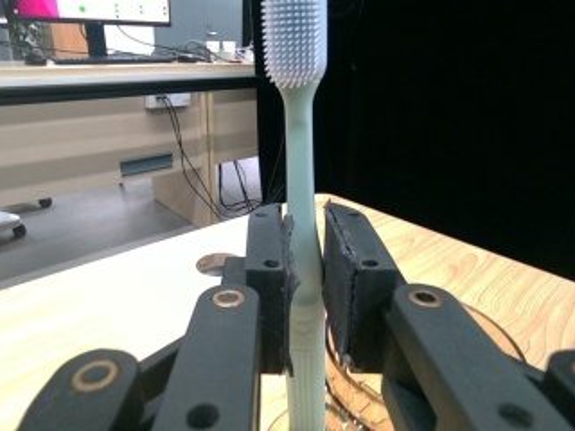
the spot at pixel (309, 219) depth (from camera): 9.4 centimetres
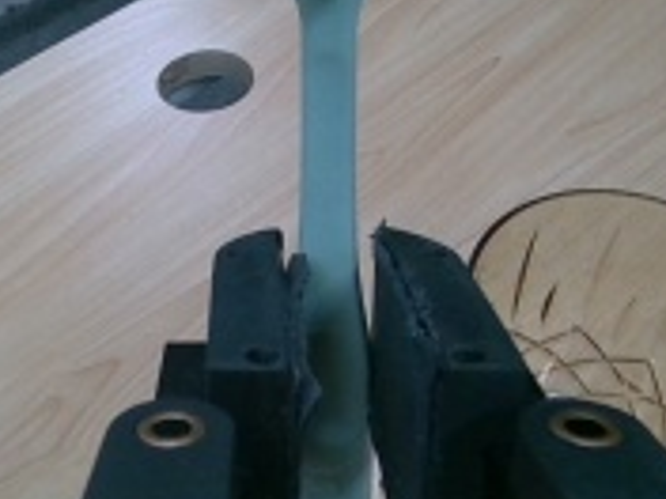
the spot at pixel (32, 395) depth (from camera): 29.8 centimetres
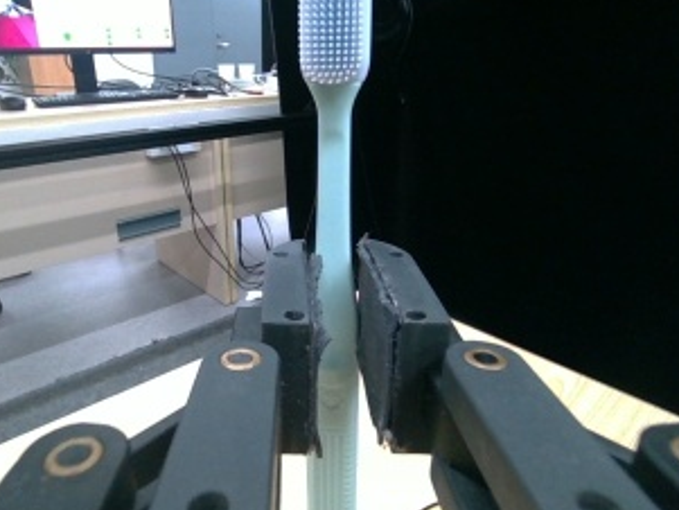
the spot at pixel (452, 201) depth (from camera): 125.9 centimetres
